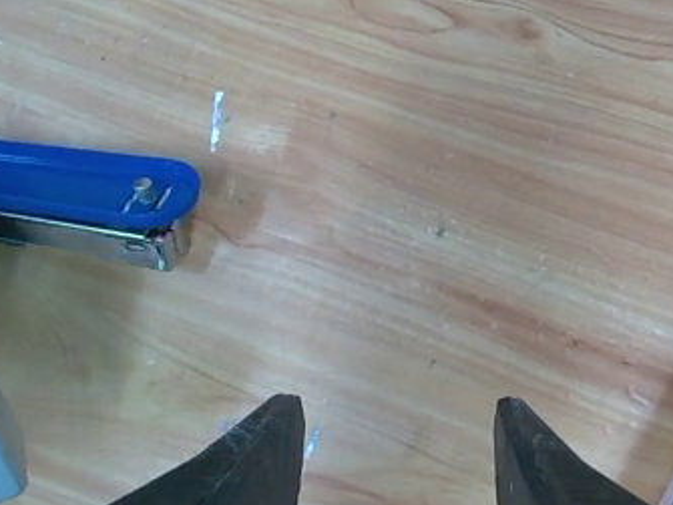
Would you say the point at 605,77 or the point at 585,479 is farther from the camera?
The point at 605,77.
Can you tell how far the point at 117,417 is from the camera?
35.3cm.
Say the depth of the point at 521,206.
31.6cm.
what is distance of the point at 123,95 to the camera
35.9cm.
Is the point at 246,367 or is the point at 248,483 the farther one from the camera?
The point at 246,367.
